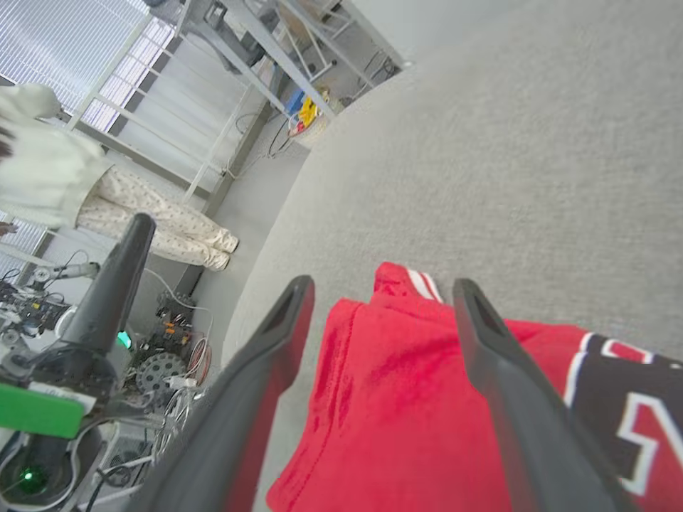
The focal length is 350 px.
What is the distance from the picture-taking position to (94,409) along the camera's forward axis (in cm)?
20.6

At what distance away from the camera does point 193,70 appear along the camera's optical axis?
137.10 inches

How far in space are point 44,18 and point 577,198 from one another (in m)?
4.19

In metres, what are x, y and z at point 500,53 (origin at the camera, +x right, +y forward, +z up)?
(0.141, 0.296, 0.180)

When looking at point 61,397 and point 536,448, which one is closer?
point 536,448

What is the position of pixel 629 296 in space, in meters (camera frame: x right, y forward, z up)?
(0.125, 0.141, -0.018)

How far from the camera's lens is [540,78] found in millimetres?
239

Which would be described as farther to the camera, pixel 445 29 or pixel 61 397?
pixel 445 29

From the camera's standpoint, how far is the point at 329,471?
7.62 inches

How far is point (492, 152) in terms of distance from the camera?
9.58 inches

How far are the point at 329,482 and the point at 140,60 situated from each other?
4.08m

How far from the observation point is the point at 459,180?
258 millimetres

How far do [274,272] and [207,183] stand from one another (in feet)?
11.81

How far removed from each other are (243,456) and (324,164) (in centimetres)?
49.1

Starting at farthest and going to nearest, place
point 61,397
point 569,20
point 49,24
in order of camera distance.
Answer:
1. point 49,24
2. point 569,20
3. point 61,397

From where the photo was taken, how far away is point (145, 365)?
2350 mm

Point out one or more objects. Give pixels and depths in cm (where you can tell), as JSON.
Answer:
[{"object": "person", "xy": [23, 170]}, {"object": "red cloth", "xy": [400, 397], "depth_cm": 17.9}]

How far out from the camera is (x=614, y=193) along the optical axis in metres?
0.16
